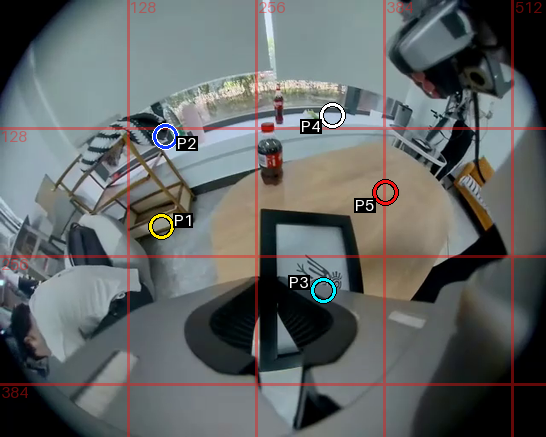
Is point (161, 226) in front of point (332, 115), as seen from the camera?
Yes.
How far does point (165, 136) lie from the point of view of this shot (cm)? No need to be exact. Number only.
55
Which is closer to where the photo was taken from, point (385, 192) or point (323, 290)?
point (323, 290)
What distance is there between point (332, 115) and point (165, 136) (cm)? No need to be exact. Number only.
132
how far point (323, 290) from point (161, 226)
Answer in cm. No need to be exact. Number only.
108
